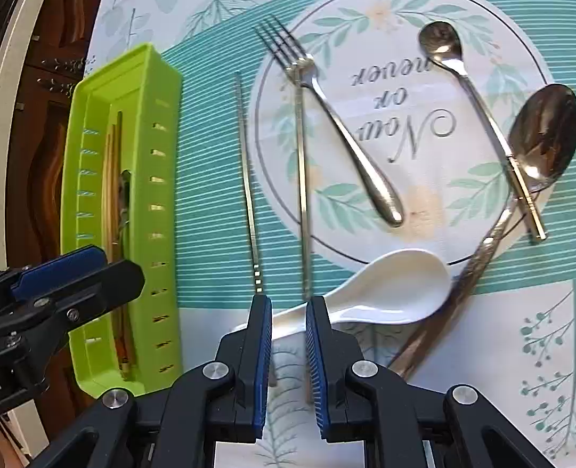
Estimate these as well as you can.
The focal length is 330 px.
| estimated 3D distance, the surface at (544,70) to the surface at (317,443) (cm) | 28.1 |
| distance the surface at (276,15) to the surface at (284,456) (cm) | 32.6 |
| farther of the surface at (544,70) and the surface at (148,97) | surface at (148,97) |
